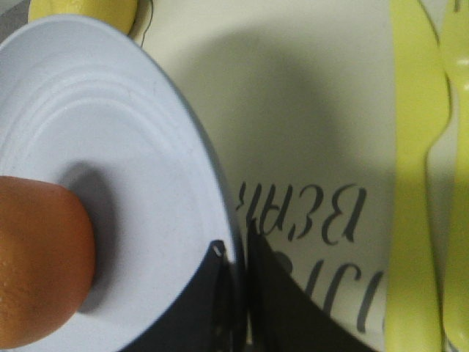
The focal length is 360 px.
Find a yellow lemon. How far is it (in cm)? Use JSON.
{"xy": [116, 12], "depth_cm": 29.1}
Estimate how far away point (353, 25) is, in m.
0.196
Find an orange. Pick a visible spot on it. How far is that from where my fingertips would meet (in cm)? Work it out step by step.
Where the fingertips would meet: at (241, 266), depth ≈ 11.7 cm
Orange: at (46, 230), depth ≈ 14.2 cm
Forward = object depth - fingertip depth = 14.2 - 11.7 = 2.5 cm
Right of the fingertips ≈ -7.5 cm
Down from the fingertips ≈ -0.7 cm
Total distance = √(forward² + right² + down²) = √(2.5² + (-7.5)² + (-0.7)²) = 7.9 cm
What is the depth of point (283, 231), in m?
0.203
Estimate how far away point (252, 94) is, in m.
0.231
